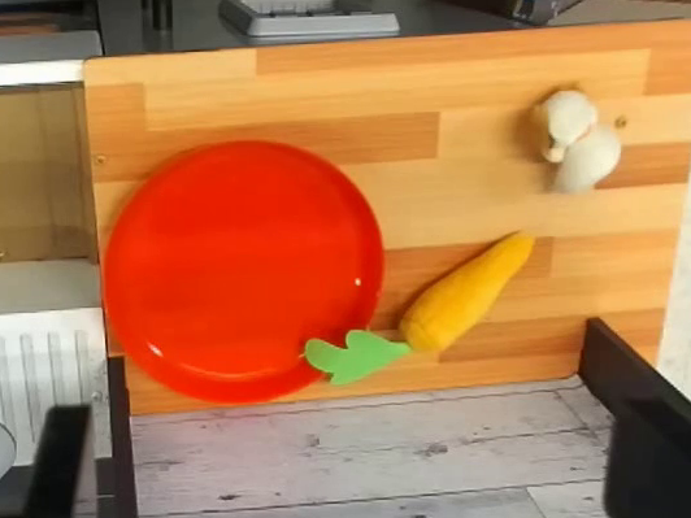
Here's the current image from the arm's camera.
Query: Tell me the distance from the camera to point <546, 146>. Use cm. No need to be exact. Say it as you would aloud.
Result: sixty-four centimetres
Query: how far is the carrot plushie seen at <469, 292> from the wooden counter seen at <324, 82> in real life
Use cm. No need to be exact. Say it as you would aloud.
Result: seventeen centimetres
Query: Depth comparison between the wooden counter seen at <324, 82> and point <576, 394>: which is farther?
Result: point <576, 394>
Query: How far away does point <414, 316> sit from the point where this was shot? Use cm. No need to be exact. Say it as you would aloud.
Result: sixty-seven centimetres
Query: Tell me the distance from the viewpoint to point <146, 217>. Use cm. No need to be exact. Say it as you would aloud.
Result: sixty-one centimetres
